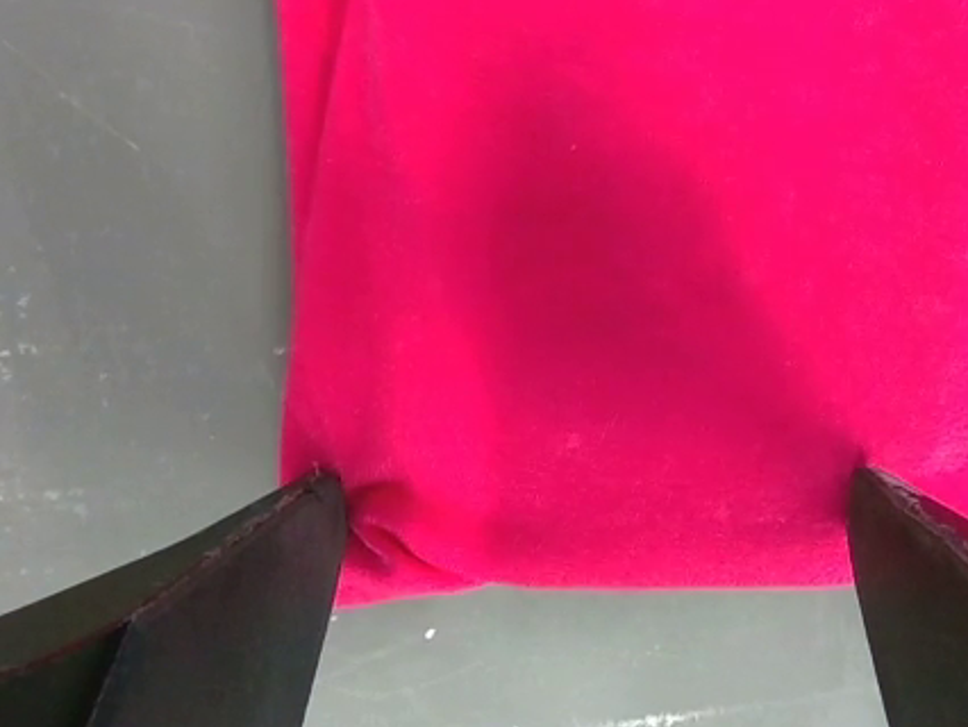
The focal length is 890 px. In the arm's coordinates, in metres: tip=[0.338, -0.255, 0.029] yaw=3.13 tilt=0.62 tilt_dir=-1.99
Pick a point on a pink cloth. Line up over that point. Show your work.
Pink cloth: pixel (732, 166)
Spot straight below the gripper: (589, 492)
Error right in the picture ≈ 0.022 m
Error up in the picture ≈ 0.052 m
Picture right, in the arm's axes = (cos(yaw), sin(yaw)) = (cos(3.13), sin(3.13)) = (-1.000, 0.012)
Picture up, in the arm's axes = (-sin(yaw), cos(yaw)) = (-0.012, -1.000)
Move = error right × picture right + error up × picture up = 0.022 × (-1.000, 0.012) + 0.052 × (-0.012, -1.000) = (-0.023, -0.052) m
New position = tip + move = (0.338, -0.255) + (-0.023, -0.052) = (0.315, -0.307) m
Distance to move = √((-0.023)² + (-0.052)²) = 0.057 m
Already lined up (within 0.02 m)? 0.057 ≥ 0.02, so no
